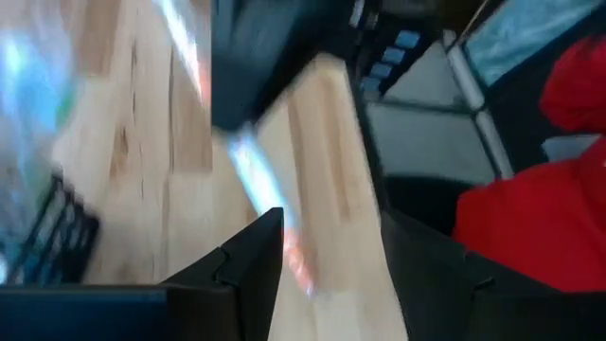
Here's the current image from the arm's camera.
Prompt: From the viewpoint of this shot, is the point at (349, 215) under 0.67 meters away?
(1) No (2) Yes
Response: (2) Yes

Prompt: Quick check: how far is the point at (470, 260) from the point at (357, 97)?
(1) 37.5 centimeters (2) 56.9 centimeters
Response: (1) 37.5 centimeters

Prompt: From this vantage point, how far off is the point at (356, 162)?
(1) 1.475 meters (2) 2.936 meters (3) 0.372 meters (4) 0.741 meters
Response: (3) 0.372 meters

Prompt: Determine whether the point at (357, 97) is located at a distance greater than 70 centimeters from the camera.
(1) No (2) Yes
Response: (1) No

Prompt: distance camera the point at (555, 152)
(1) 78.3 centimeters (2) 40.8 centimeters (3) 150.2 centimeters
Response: (1) 78.3 centimeters

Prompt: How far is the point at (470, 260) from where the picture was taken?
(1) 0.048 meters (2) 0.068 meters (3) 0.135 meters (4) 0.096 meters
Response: (2) 0.068 meters

